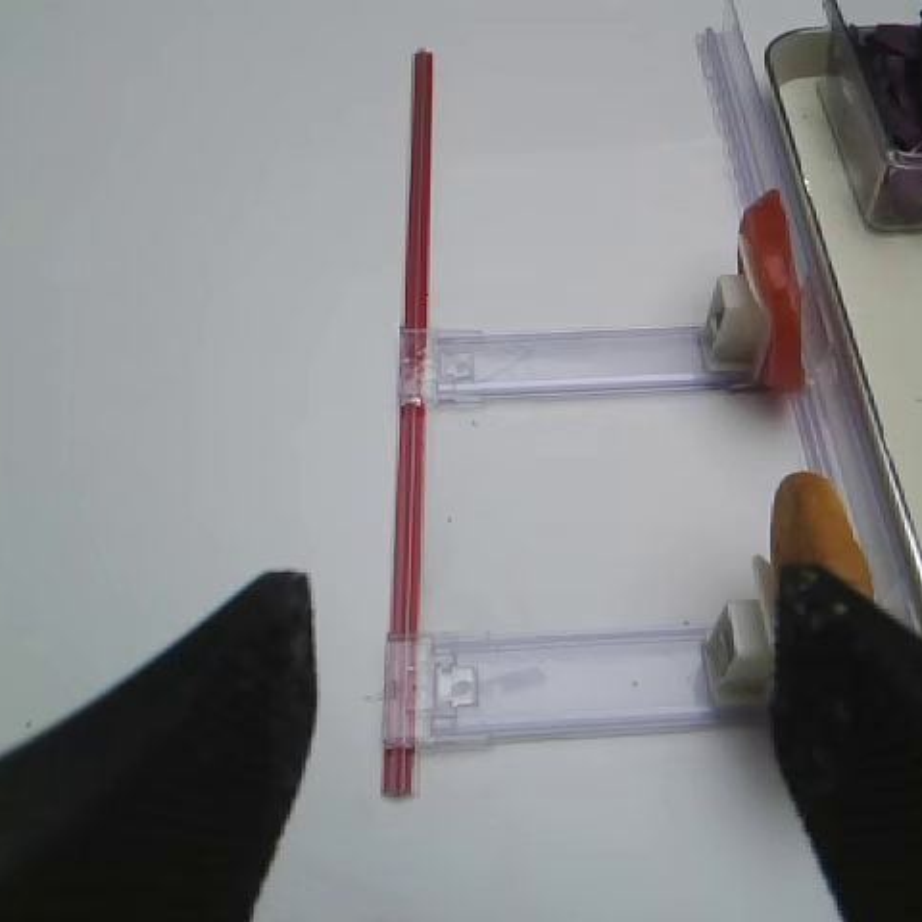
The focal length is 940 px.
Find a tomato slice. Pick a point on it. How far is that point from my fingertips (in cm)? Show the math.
Where the fingertips would meet: at (546, 633), depth ≈ 12.1 cm
Tomato slice: at (769, 264), depth ≈ 36.4 cm
Ahead = object depth − fingertip depth = 36.4 − 12.1 = 24.3 cm
Right of the fingertips ≈ 8.8 cm
Down from the fingertips ≈ -8.7 cm
Distance = √(ahead² + right² + down²) = √(24.3² + 8.8² + (-8.7)²) = 27.3 cm
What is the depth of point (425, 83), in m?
0.521
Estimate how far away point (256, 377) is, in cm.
41.0
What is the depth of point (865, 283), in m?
0.436
